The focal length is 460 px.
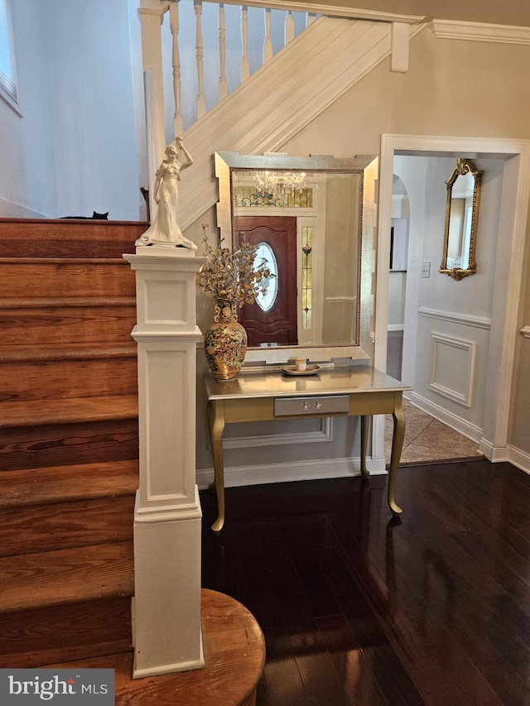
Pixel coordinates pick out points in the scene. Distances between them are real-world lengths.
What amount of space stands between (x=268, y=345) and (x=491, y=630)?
1663mm

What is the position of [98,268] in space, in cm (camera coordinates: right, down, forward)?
(-74, -37, 205)

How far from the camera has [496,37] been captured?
8.77 ft

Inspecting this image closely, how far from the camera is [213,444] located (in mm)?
2277

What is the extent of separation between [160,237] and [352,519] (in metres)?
1.91

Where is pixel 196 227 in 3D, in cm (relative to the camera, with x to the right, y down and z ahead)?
(-38, -69, 256)

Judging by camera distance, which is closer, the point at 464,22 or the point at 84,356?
the point at 84,356

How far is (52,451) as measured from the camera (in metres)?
1.54

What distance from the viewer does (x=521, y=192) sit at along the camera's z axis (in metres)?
2.91

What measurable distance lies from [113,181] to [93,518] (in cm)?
362

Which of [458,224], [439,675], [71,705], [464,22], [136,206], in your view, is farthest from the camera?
[136,206]

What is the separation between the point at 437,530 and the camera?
2.36 m

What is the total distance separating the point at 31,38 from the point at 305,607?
14.4 ft

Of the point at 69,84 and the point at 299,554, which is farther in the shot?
the point at 69,84

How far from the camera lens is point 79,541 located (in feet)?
4.65

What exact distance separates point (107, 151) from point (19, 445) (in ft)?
11.4

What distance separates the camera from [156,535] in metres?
1.21

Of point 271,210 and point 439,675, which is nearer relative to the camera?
point 439,675

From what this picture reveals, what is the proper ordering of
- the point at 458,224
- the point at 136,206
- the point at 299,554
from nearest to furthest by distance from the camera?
the point at 299,554 < the point at 458,224 < the point at 136,206

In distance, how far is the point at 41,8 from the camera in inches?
151

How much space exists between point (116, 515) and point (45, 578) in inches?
9.5

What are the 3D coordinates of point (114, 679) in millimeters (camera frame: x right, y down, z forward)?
(-398, 867, 1230)

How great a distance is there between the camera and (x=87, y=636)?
1.31m
